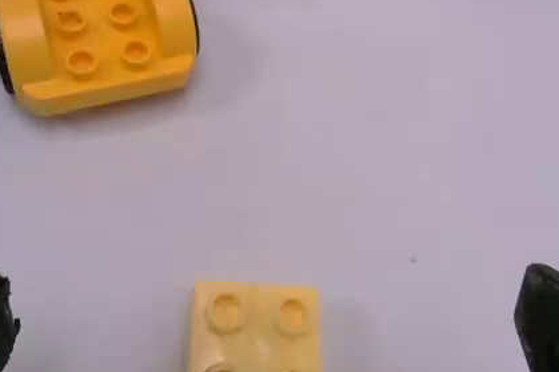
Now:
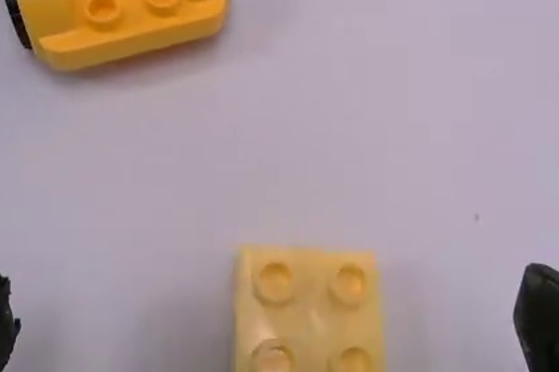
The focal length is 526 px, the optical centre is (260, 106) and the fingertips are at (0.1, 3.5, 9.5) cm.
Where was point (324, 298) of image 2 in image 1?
[269, 327]
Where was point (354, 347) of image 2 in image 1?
out of view
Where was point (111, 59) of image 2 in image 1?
[87, 106]
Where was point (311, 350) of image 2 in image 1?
out of view
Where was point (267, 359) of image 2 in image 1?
out of view
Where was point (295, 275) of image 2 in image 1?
[243, 306]
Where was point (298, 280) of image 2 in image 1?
[245, 311]
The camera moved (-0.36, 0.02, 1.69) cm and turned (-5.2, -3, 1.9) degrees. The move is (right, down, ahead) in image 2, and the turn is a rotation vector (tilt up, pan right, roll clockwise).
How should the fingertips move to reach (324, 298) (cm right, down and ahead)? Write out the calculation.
Same point in image 1: (269, 327)
Lens distortion: small, but the point shifts too little to triangulate reliably
Depth: about 11.3 cm
Right of the camera = (x - centre x) * depth / focal length = (324 - 260) * 11.3 / 526 = 1.4 cm
Down from the camera = (y - centre y) * depth / focal length = (298 - 106) * 11.3 / 526 = 4.1 cm
Offset = (right, down, depth) - fingertips = (1.4, 4.1, 11.3) - (0.1, 3.5, 9.5) = (1.3, 0.6, 1.8) cm
Between the fingers? maybe
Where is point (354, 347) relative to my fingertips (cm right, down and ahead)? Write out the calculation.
Same point in image 1: out of view, so can't triangulate
Depth: about 10.7 cm
Right of the camera = (x - centre x) * depth / focal length = (354 - 260) * 10.7 / 526 = 1.9 cm
Down from the camera = (y - centre y) * depth / focal length = (347 - 106) * 10.7 / 526 = 4.9 cm
Offset = (right, down, depth) - fingertips = (1.9, 4.9, 10.7) - (0.1, 3.5, 9.5) = (1.8, 1.4, 1.2) cm
Between the fingers? no
